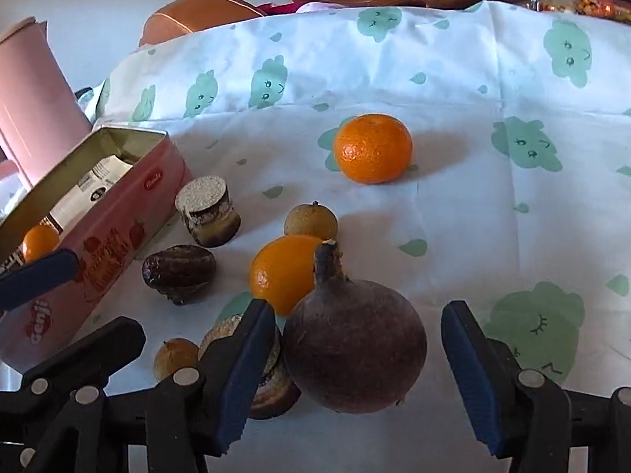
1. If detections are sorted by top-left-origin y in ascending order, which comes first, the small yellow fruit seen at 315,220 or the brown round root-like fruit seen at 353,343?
The small yellow fruit.
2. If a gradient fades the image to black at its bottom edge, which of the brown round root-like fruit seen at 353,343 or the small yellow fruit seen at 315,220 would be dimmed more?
The brown round root-like fruit.
